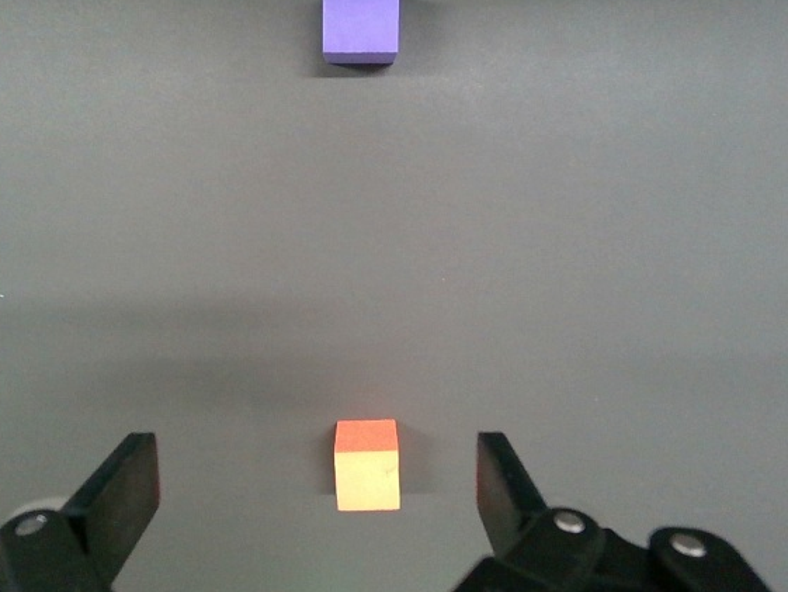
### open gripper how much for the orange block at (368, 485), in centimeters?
The width across the orange block at (368, 485) works out to 6 centimeters.

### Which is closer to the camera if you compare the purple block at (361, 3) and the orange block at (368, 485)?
Comparing how far the purple block at (361, 3) and the orange block at (368, 485) are from the camera, the nearer is the purple block.

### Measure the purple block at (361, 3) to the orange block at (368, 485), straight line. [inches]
The estimated distance from the orange block at (368, 485) to the purple block at (361, 3) is 17 inches.

